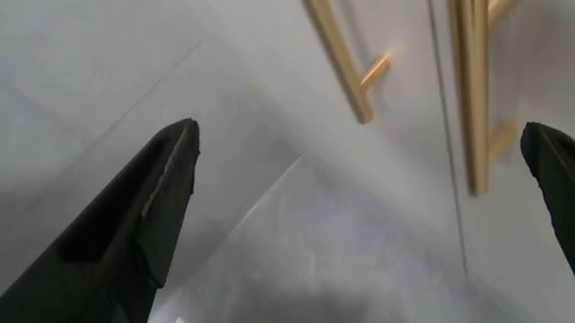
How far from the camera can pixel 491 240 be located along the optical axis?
1.350 ft

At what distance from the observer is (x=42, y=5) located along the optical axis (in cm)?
51.1

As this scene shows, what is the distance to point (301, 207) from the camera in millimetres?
895

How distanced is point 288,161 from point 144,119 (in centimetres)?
34.1

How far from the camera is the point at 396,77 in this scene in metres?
0.26

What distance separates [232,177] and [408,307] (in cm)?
40.1

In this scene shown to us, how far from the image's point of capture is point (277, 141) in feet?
2.86

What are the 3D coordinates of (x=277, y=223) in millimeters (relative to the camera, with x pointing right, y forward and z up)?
(-18, 907, -127)

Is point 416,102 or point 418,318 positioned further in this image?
point 418,318

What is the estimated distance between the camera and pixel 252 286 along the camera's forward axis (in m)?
0.88

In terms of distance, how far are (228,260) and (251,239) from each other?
6.5 centimetres

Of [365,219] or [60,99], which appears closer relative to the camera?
[60,99]

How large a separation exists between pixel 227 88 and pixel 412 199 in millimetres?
366

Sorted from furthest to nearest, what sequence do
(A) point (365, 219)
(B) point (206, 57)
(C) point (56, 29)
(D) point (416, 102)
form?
1. (A) point (365, 219)
2. (B) point (206, 57)
3. (C) point (56, 29)
4. (D) point (416, 102)

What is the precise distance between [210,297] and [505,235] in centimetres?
69.2

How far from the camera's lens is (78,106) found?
1.981 feet

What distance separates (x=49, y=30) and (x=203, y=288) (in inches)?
23.36

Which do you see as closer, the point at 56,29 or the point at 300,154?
the point at 56,29

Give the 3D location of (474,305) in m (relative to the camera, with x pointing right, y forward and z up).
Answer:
(0.308, 0.690, -0.237)

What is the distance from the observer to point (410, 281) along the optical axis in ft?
2.45

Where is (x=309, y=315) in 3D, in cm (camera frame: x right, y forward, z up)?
(4.2, 80.8, -28.5)

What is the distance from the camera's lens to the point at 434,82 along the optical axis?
0.763 feet

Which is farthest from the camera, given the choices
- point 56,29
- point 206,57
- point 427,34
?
point 206,57
